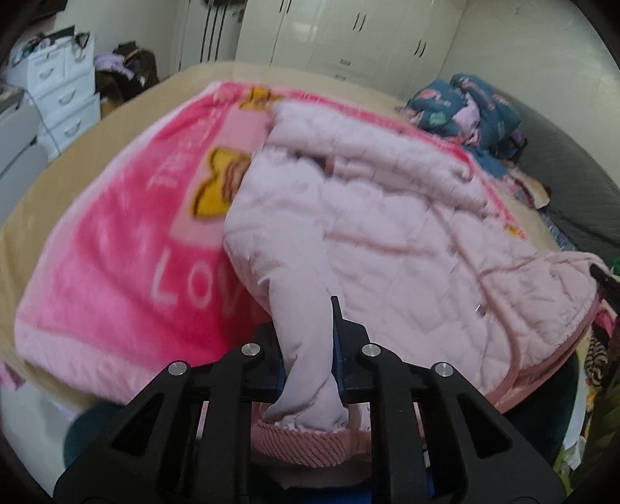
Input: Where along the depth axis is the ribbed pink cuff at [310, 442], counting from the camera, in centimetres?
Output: Around 5.5 centimetres.
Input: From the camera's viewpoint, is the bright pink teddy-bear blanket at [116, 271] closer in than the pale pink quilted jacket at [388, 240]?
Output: yes
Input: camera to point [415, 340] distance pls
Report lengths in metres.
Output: 0.179 metres or so.
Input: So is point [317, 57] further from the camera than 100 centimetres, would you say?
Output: yes
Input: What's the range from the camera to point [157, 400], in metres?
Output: 0.048 metres from the camera.
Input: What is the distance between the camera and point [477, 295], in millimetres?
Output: Approximately 242 millimetres.
